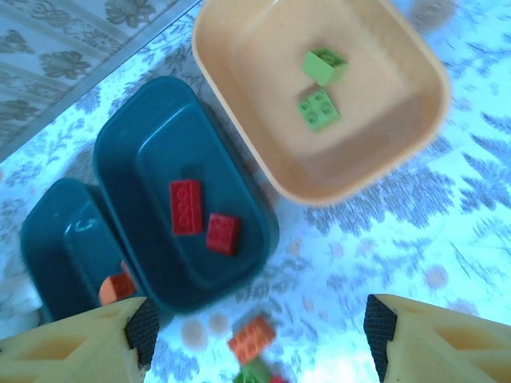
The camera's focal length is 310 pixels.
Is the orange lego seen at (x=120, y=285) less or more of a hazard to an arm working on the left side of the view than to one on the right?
more
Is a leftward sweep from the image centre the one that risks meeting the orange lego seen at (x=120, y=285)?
yes
